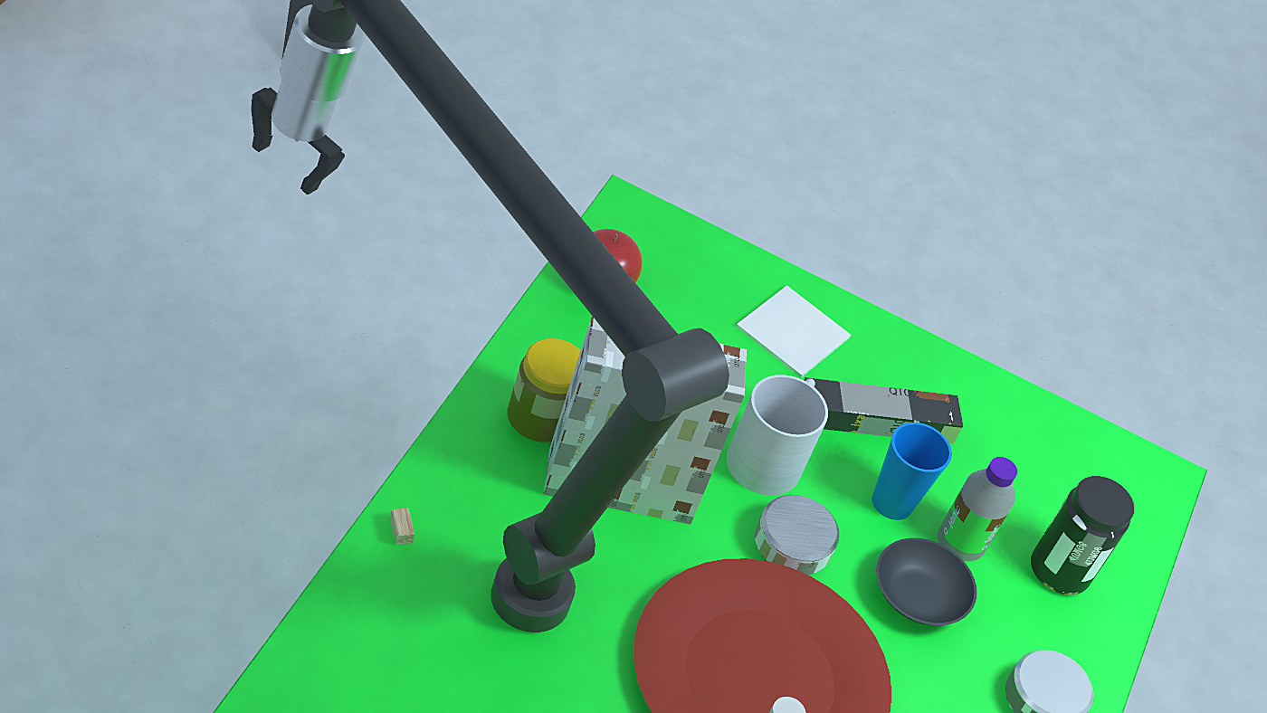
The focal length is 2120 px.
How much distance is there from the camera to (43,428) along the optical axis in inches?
126.30

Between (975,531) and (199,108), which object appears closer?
(975,531)

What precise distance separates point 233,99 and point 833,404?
5.839ft

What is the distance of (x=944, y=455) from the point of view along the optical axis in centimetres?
225.0

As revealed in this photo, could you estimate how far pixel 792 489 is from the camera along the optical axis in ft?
7.506

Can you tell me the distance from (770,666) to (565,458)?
295 mm

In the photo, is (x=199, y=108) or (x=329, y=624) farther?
(x=199, y=108)

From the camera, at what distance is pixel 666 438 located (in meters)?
2.124

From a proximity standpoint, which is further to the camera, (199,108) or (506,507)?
(199,108)

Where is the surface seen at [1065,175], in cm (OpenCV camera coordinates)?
(84.6, -35.4, 415.1)

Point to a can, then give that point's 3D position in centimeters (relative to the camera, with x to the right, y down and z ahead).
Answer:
[1048,684], at (42.1, 33.3, 215.0)

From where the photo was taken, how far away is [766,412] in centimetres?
229.5

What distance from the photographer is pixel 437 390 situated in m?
3.432

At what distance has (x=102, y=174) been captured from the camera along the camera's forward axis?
357.5 cm

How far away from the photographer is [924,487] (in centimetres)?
224.2

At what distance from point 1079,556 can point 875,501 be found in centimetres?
22.4

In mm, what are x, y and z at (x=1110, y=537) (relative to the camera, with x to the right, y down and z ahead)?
(495, 187, 2196)

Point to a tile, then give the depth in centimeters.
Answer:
[793,331], 243.7 centimeters

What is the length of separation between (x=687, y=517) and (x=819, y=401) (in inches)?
7.41
